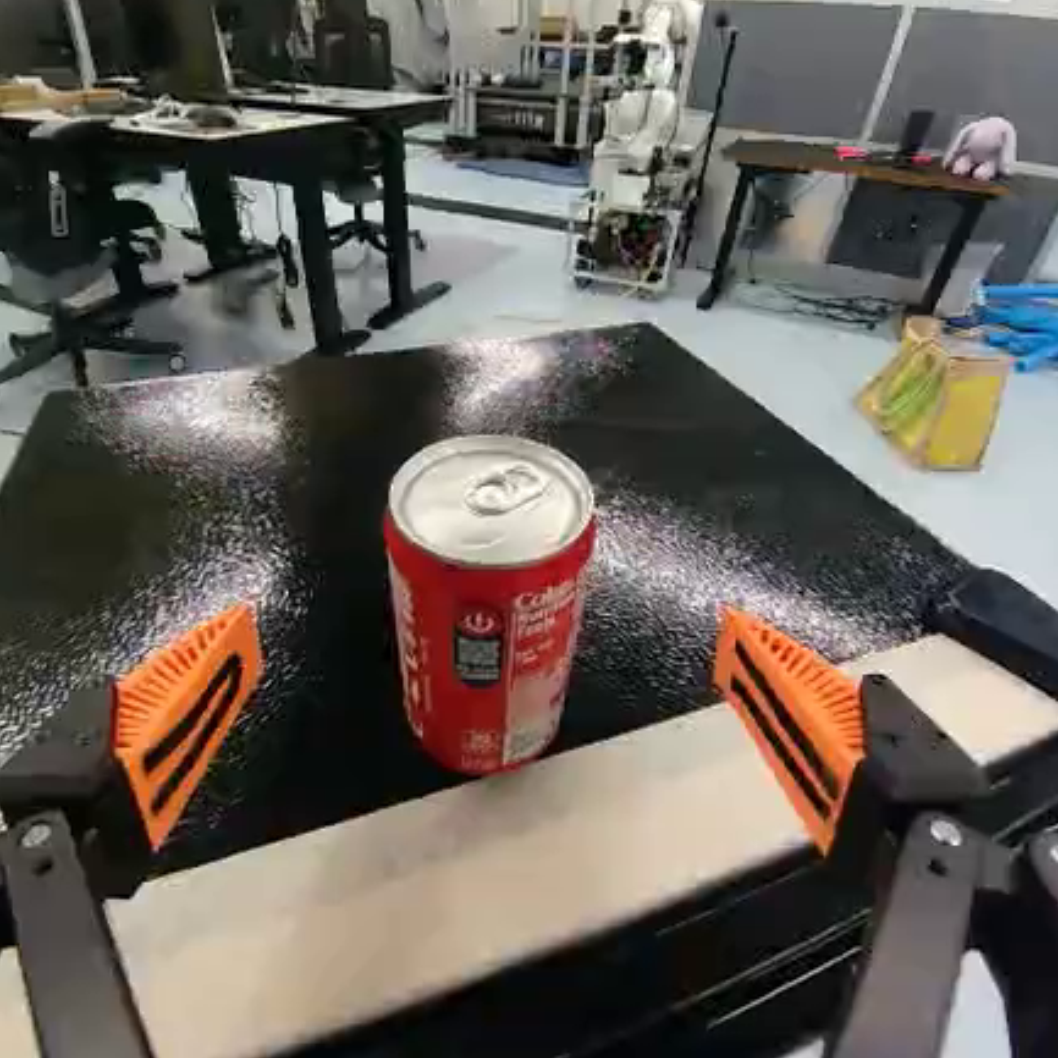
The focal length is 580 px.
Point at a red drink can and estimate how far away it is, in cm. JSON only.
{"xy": [489, 594], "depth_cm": 14.1}
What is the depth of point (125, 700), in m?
0.134
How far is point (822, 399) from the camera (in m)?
2.091
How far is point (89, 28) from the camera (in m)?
1.963
